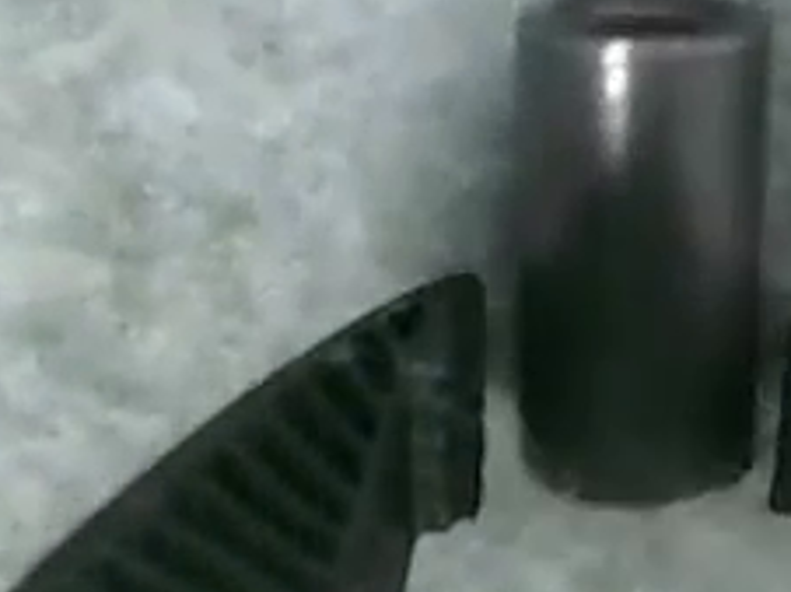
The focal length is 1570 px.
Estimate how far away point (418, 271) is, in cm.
12.5
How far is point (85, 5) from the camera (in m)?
0.118
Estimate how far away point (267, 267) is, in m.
0.124
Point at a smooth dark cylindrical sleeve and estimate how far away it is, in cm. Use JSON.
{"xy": [638, 166], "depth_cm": 10.5}
